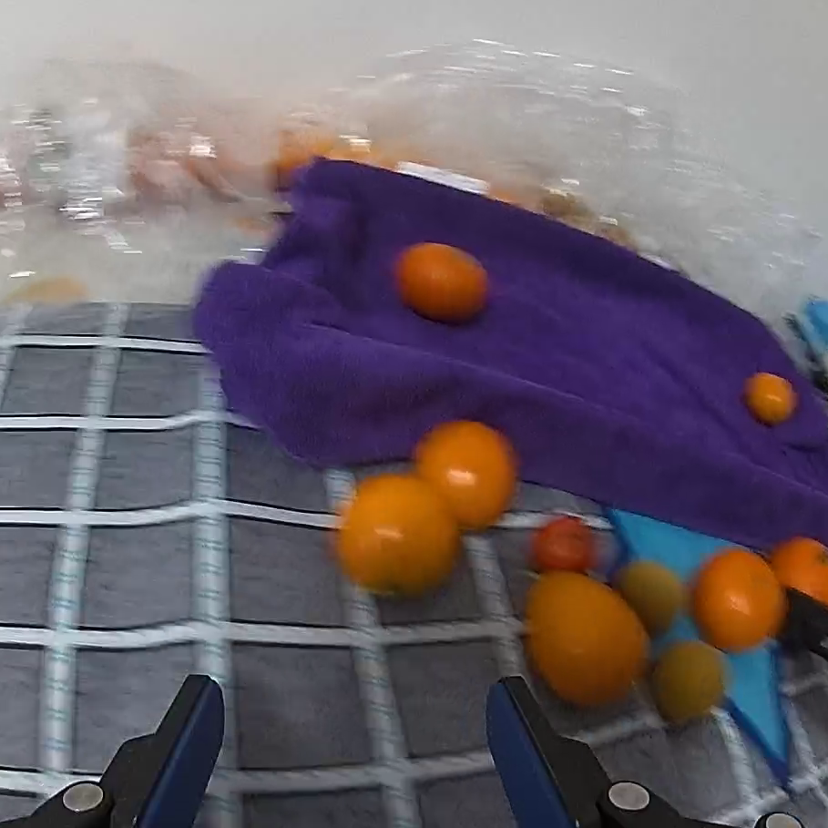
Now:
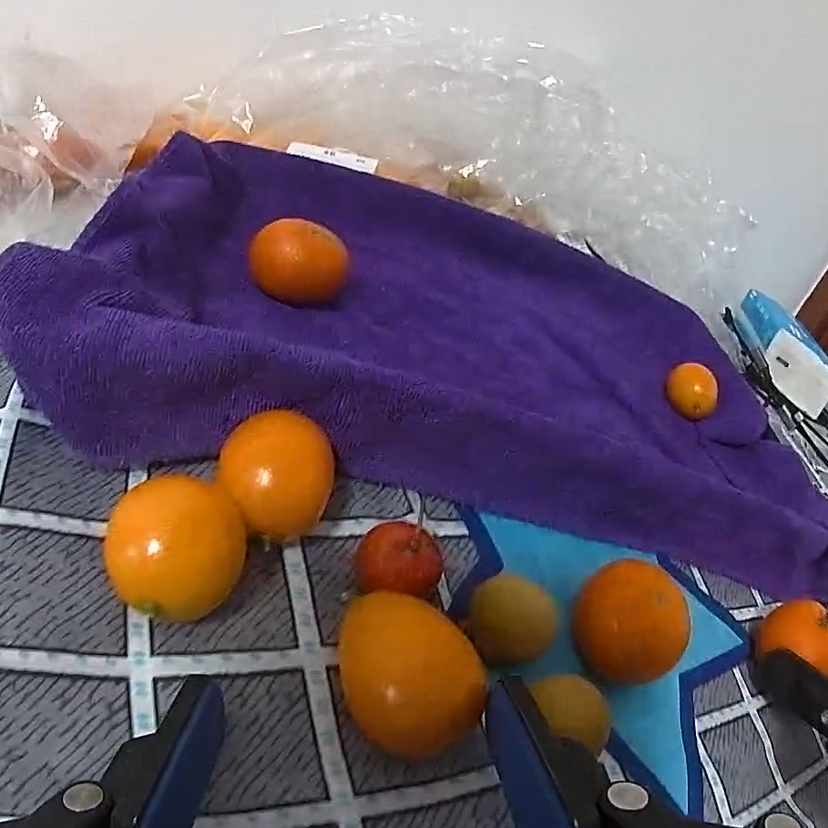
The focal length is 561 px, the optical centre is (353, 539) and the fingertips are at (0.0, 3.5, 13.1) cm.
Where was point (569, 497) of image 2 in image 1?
[686, 498]
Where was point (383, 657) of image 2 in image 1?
[568, 626]
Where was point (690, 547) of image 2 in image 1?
[776, 541]
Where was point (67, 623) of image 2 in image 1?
[300, 600]
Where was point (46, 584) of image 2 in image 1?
[275, 567]
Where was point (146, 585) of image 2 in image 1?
[385, 567]
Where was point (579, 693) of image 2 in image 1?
[704, 658]
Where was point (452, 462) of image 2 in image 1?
[598, 467]
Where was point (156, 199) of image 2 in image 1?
[318, 222]
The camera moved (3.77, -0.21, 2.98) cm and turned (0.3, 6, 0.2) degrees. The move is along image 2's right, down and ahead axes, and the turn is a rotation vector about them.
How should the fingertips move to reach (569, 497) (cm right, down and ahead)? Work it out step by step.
Same point in image 1: (686, 498)
Lens distortion: too large to triangulate
Estimated depth ≈ 17.4 cm
Right of the camera ≈ 7.1 cm
Down from the camera ≈ -1.4 cm
Offset = (right, down, depth) - fingertips = (7.1, -1.4, 17.4) - (0.0, 3.5, 13.1) = (7.1, -4.9, 4.3) cm
If I closed now, would that point be between the fingertips? no
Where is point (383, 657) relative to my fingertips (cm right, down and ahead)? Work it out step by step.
Same point in image 1: (568, 626)
Lens distortion: too large to triangulate
Estimated depth ≈ 11.8 cm
Right of the camera = (x - centre x) · depth / focal length = (383 - 353) · 11.8 / 561 = 0.6 cm
Down from the camera = (y - centre y) · depth / focal length = (657 - 539) · 11.8 / 561 = 2.5 cm
Offset = (right, down, depth) - fingertips = (0.6, 2.5, 11.8) - (0.0, 3.5, 13.1) = (0.6, -1.0, -1.3) cm
If I closed now, would that point be between the fingertips? maybe
